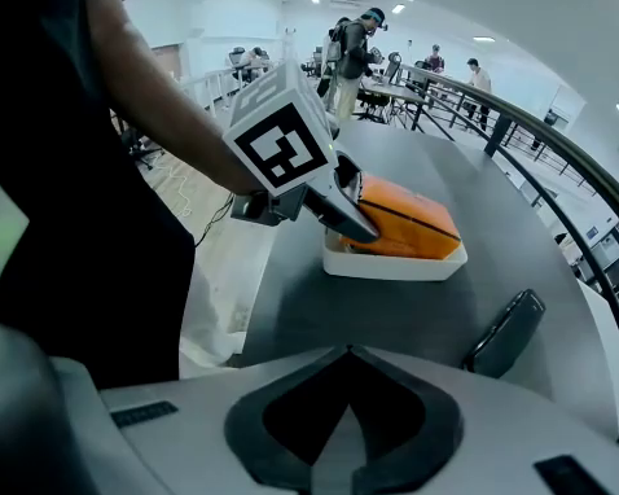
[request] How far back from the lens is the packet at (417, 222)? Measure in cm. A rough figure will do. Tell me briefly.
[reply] The camera sees the packet at (417, 222) at a depth of 21 cm.
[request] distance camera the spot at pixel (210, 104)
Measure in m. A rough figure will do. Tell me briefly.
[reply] In this image, the depth of the spot at pixel (210, 104) is roughly 3.38 m.
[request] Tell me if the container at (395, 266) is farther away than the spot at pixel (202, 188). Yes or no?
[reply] No
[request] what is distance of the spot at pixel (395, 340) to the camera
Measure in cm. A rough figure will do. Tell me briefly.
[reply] From the lens, the spot at pixel (395, 340) is about 23 cm away.
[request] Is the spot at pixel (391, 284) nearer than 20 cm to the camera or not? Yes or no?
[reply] No
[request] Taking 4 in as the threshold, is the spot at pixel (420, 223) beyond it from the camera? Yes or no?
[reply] Yes
